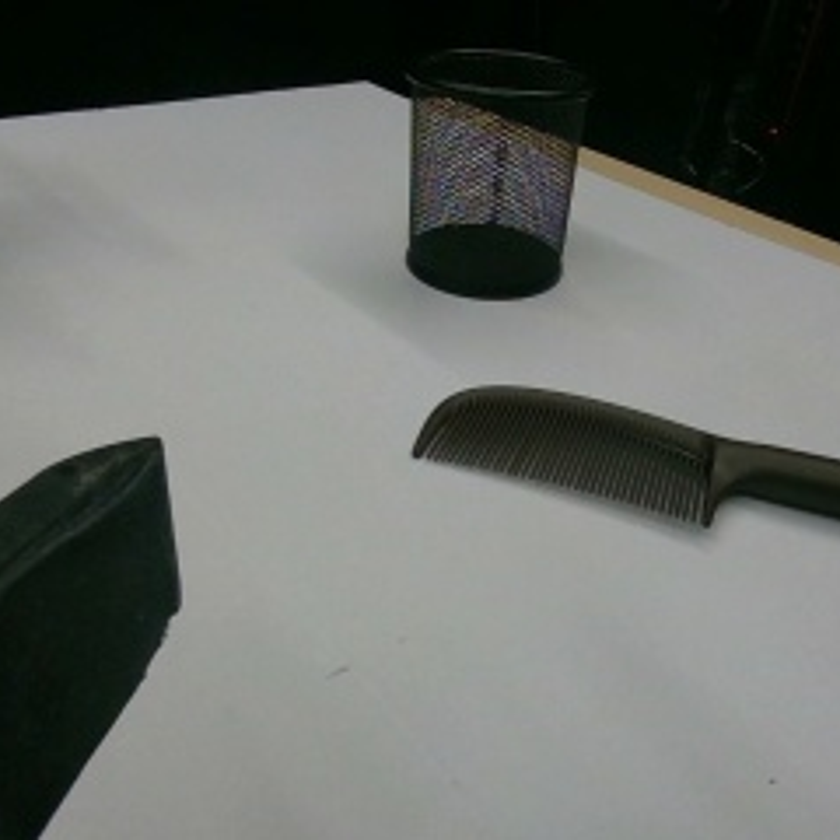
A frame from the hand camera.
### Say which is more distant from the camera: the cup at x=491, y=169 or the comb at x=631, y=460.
cup

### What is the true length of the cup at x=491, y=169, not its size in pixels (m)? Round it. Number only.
0.13

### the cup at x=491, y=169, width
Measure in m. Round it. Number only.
0.08

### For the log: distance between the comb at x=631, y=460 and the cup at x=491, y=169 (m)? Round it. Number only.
0.15

